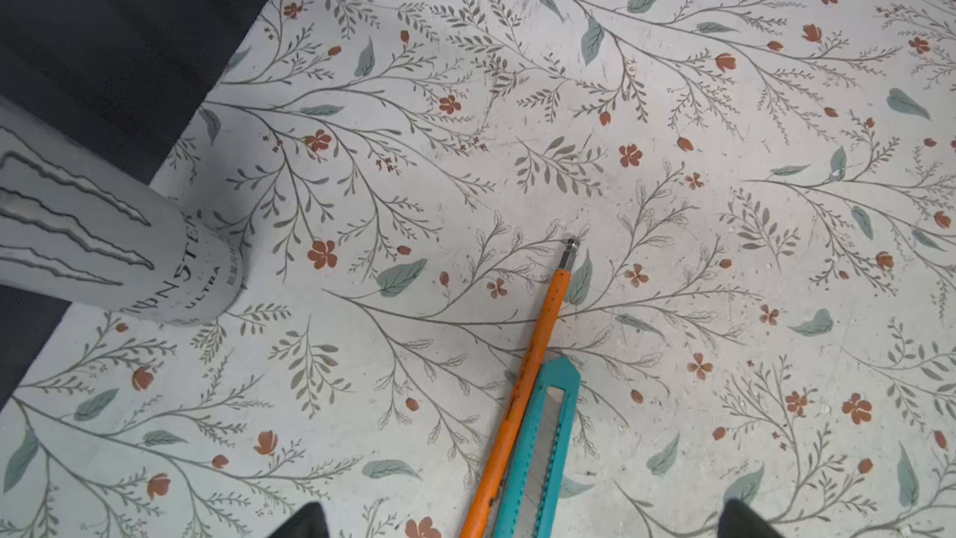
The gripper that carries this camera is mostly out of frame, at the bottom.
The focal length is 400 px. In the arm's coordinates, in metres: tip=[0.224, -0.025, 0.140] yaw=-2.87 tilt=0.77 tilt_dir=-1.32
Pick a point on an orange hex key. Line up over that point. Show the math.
Orange hex key: pixel (518, 411)
Where the gripper would land: (512, 475)
Gap right in the picture ≈ 0.003 m
Gap up in the picture ≈ 0.030 m
Picture right, in the arm's axes = (cos(yaw), sin(yaw)) = (cos(-2.87), sin(-2.87)) = (-0.963, -0.268)
Picture up, in the arm's axes = (-sin(yaw), cos(yaw)) = (0.268, -0.963)
Move = gap right × picture right + gap up × picture up = 0.003 × (-0.963, -0.268) + 0.030 × (0.268, -0.963) = (0.005, -0.030) m
Target = tip + move = (0.224, -0.025) + (0.005, -0.030) = (0.229, -0.055) m
Distance to move = √(0.005² + (-0.030)²) = 0.030 m
Lined up before the move (within 0.02 m)? 0.030 ≥ 0.02, so no
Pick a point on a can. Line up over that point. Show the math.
Can: pixel (79, 232)
Where the gripper would land: (512, 475)
Gap right in the picture ≈ -0.162 m
Gap up in the picture ≈ 0.088 m
Picture right, in the arm's axes = (cos(yaw), sin(yaw)) = (cos(-2.87), sin(-2.87)) = (-0.963, -0.268)
Picture up, in the arm's axes = (-sin(yaw), cos(yaw)) = (0.268, -0.963)
Move = gap right × picture right + gap up × picture up = -0.162 × (-0.963, -0.268) + 0.088 × (0.268, -0.963) = (0.180, -0.041) m
Target = tip + move = (0.224, -0.025) + (0.180, -0.041) = (0.404, -0.066) m
Distance to move = √(0.180² + (-0.041)²) = 0.185 m
Lined up before the move (within 0.02 m)? 0.185 ≥ 0.02, so no
